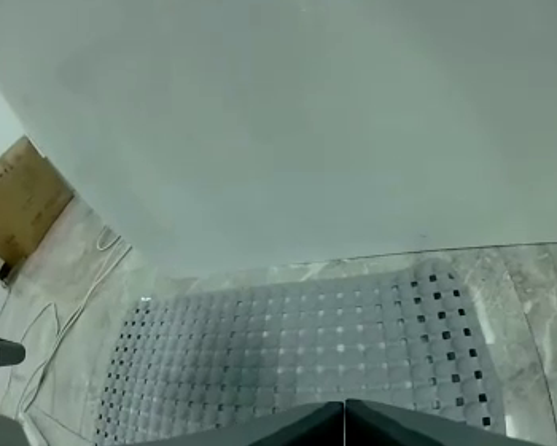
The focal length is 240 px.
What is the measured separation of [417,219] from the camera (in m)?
0.29

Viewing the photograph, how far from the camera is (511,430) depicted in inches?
4.53

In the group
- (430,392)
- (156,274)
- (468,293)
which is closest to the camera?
(430,392)

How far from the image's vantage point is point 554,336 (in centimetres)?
15.5

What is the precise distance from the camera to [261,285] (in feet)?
1.30

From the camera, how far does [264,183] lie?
0.31 meters

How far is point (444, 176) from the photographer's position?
0.24 m

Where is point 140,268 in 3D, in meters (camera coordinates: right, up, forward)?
(-0.352, -0.099, 0.597)

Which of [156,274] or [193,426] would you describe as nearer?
[193,426]

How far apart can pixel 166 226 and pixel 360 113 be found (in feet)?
1.08

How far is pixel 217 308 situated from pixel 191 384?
5.10 inches

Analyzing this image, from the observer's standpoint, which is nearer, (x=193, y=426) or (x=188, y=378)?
(x=193, y=426)

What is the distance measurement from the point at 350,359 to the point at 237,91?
1.053 ft

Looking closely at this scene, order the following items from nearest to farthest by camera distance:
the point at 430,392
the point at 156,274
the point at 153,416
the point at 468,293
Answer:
1. the point at 430,392
2. the point at 468,293
3. the point at 153,416
4. the point at 156,274

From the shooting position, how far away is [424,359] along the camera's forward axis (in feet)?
0.71

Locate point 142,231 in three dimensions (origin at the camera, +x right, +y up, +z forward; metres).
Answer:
(-0.239, -0.007, 0.422)

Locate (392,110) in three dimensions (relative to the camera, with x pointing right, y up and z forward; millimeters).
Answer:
(102, 113, 212)

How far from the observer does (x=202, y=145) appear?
0.28 m

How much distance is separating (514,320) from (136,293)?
28.70 inches

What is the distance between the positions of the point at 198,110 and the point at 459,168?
0.29 m

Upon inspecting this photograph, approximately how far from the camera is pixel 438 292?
0.27 meters

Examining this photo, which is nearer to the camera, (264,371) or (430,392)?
(430,392)

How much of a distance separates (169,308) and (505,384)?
0.56 meters
